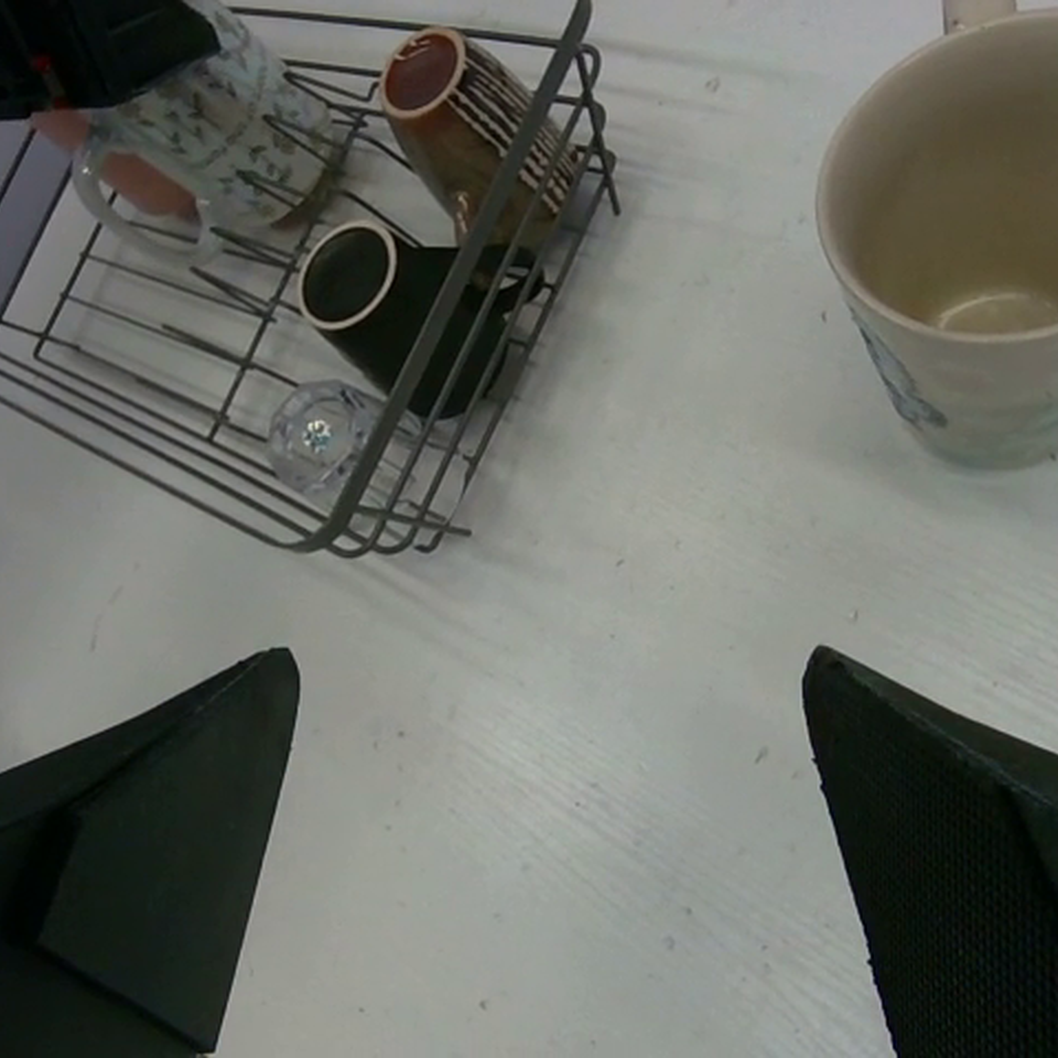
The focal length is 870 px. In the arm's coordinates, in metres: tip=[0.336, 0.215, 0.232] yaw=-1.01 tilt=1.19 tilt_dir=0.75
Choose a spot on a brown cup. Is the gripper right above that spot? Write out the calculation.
Brown cup: pixel (455, 104)
Spot straight below the gripper: (787, 724)
Gap right in the image ≈ -0.088 m
Gap up in the image ≈ 0.234 m
Image right, in the arm's axes = (cos(yaw), sin(yaw)) = (cos(-1.01), sin(-1.01)) = (0.532, -0.847)
Image up, in the arm's axes = (-sin(yaw), cos(yaw)) = (0.847, 0.532)
Move = gap right * image right + gap up * image up = -0.088 * (0.532, -0.847) + 0.234 * (0.847, 0.532) = (0.151, 0.199) m
Target = tip + move = (0.336, 0.215) + (0.151, 0.199) = (0.487, 0.414) m
Distance to move = sqrt(0.151^2 + 0.199^2) = 0.250 m
Lined up (within 0.02 m)? 0.250 >= 0.02, so no
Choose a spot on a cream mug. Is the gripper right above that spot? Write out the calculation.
Cream mug: pixel (1028, 181)
Spot straight below the gripper: (787, 724)
Gap right in the image ≈ 0.102 m
Gap up in the image ≈ 0.155 m
Image right, in the arm's axes = (cos(yaw), sin(yaw)) = (cos(-1.01), sin(-1.01)) = (0.532, -0.847)
Image up, in the arm's axes = (-sin(yaw), cos(yaw)) = (0.847, 0.532)
Move = gap right * image right + gap up * image up = 0.102 * (0.532, -0.847) + 0.155 * (0.847, 0.532) = (0.186, -0.004) m
Target = tip + move = (0.336, 0.215) + (0.186, -0.004) = (0.522, 0.211) m
Distance to move = sqrt(0.186^2 + (-0.004)^2) = 0.186 m
Lined up (within 0.02 m)? 0.186 >= 0.02, so no
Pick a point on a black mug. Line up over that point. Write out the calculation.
Black mug: pixel (366, 285)
Spot straight below the gripper: (787, 724)
Gap right in the image ≈ -0.132 m
Gap up in the image ≈ 0.170 m
Image right, in the arm's axes = (cos(yaw), sin(yaw)) = (cos(-1.01), sin(-1.01)) = (0.532, -0.847)
Image up, in the arm's axes = (-sin(yaw), cos(yaw)) = (0.847, 0.532)
Move = gap right * image right + gap up * image up = -0.132 * (0.532, -0.847) + 0.170 * (0.847, 0.532) = (0.074, 0.202) m
Target = tip + move = (0.336, 0.215) + (0.074, 0.202) = (0.410, 0.417) m
Distance to move = sqrt(0.074^2 + 0.202^2) = 0.215 m
Lined up to begin with (within 0.02 m)? 0.215 >= 0.02, so no
